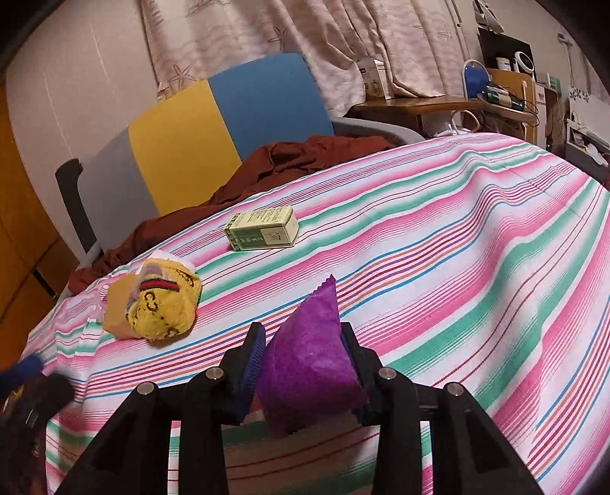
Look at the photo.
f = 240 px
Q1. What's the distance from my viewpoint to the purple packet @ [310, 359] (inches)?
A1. Roughly 3.0 in from the viewpoint.

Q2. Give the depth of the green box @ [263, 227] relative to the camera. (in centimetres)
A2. I'd say 22.2 cm.

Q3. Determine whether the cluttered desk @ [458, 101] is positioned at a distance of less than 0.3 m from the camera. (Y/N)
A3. N

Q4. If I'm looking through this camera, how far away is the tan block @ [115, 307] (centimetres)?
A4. Roughly 17.2 cm from the viewpoint.

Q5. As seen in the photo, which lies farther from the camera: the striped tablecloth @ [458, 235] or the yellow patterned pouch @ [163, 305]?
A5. The striped tablecloth sits farther back.

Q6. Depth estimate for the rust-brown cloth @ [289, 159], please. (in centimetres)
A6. Approximately 52.1 cm.

